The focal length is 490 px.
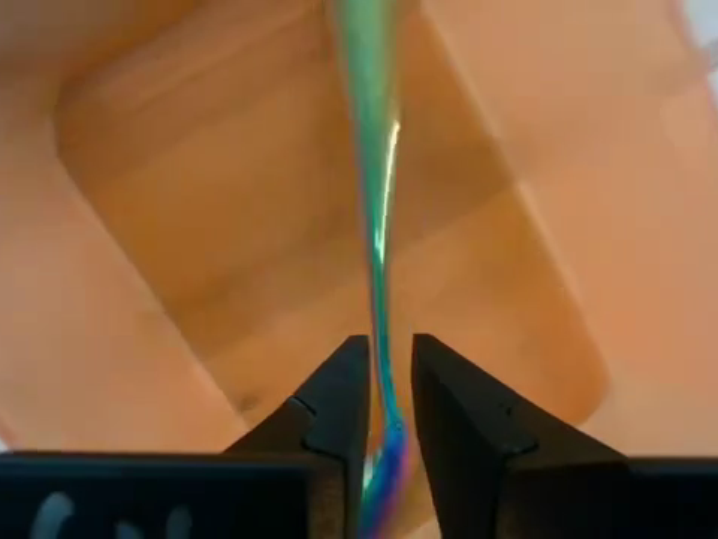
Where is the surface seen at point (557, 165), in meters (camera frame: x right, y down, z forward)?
(0.061, -0.032, 0.149)

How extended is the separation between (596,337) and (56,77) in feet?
0.58

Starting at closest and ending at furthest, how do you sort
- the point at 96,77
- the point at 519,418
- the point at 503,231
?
the point at 519,418, the point at 96,77, the point at 503,231

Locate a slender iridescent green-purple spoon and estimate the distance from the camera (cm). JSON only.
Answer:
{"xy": [379, 225], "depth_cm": 14.6}

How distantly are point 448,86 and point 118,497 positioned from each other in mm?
135

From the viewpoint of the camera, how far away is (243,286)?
143 millimetres

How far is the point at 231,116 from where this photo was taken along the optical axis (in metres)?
0.14

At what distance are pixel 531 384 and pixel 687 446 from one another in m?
0.07

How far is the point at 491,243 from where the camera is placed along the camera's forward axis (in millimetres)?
150

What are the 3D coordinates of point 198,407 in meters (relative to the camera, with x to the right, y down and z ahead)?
(-0.049, 0.042, 0.147)

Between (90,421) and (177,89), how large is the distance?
0.10m

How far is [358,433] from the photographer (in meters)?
0.07

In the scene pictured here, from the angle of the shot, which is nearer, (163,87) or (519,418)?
(519,418)

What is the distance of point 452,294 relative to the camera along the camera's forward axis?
15.1 centimetres

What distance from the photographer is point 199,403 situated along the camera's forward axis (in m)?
0.15

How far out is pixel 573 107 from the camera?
14.7cm

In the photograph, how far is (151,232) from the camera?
13.7 cm

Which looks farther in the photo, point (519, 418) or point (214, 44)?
point (214, 44)
